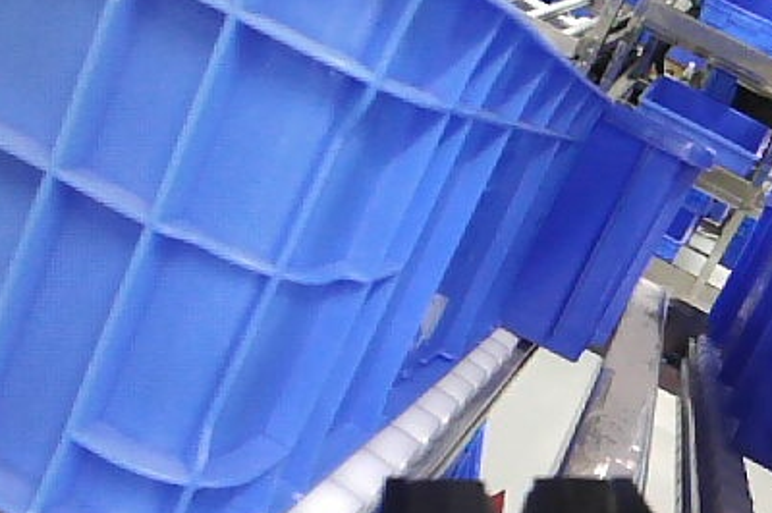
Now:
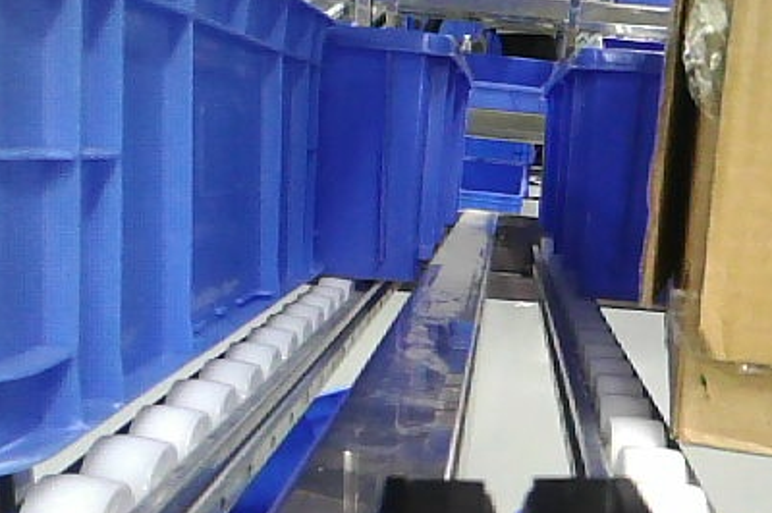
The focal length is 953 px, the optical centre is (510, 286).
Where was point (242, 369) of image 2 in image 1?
[405, 445]
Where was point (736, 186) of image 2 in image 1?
out of view
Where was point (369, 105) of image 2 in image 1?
[608, 185]
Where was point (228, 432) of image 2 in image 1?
out of view
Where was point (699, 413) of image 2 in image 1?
out of view
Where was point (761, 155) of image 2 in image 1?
out of view
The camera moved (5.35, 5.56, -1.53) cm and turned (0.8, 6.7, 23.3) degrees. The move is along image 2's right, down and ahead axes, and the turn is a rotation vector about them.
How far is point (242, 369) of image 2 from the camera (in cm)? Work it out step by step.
Same point in image 1: (405, 445)
Lens distortion: small
With the camera's turn undone = (405, 445) rotated by (-0.8, -6.7, -23.3) degrees = (369, 513)
Shift in y = 513 - 369 = 144 px
Pixels from centre = 513 - 286 = 227 px
Depth = (focal length * move down - pixels from centre * move ahead) / shift = (953 * 5.56 - 227 * (-1.53)) / 144 = (5298.68 - (-347.31)) / 144 = 5645.99 / 144 = 39.2 cm
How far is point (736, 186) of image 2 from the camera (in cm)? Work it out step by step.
Same point in image 1: out of view, so can't triangulate
Estimated depth ~ 31.6 cm
